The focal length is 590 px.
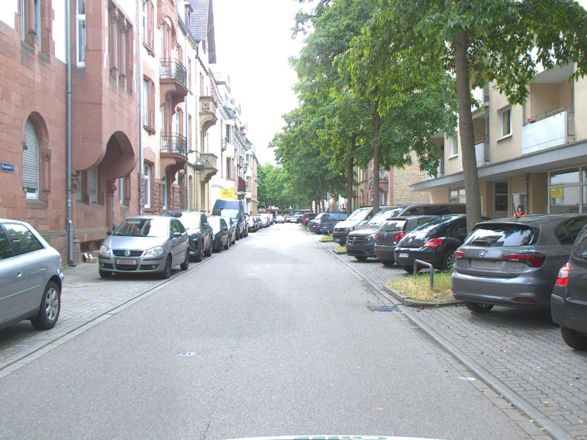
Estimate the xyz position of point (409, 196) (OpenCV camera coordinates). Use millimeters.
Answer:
(9827, -1891, 49998)

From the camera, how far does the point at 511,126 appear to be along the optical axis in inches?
1033

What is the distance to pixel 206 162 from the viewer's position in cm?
4160

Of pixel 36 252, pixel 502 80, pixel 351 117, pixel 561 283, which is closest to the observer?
pixel 561 283

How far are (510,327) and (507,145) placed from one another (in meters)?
20.0

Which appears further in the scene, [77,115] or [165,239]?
[77,115]

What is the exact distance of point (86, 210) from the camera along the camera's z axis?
18.9 meters

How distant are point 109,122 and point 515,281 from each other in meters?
13.5

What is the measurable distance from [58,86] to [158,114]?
12723 millimetres

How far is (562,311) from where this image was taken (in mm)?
6538

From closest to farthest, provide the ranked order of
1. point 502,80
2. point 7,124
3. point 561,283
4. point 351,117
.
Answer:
point 561,283
point 7,124
point 502,80
point 351,117

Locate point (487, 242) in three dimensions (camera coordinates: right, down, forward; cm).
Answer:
(285, 32, 861)

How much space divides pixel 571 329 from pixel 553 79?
62.8 ft

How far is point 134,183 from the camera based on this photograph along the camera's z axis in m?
24.8

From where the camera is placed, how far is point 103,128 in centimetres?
1730

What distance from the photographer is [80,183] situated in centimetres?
1762

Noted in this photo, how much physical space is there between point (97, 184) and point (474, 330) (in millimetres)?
15852

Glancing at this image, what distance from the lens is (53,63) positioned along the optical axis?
637 inches

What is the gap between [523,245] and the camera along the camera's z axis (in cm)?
807

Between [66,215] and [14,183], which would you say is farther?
[66,215]

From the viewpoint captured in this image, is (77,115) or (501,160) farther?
(501,160)

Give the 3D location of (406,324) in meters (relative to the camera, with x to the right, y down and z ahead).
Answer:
(1.66, 1.46, 8.62)

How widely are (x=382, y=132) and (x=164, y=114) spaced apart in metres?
11.9
